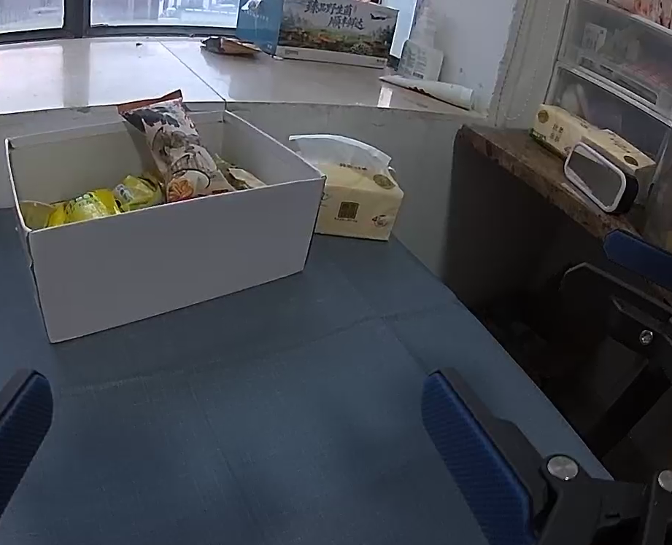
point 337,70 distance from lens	85.9 centimeters
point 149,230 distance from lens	33.4 centimeters
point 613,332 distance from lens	13.2 centimeters
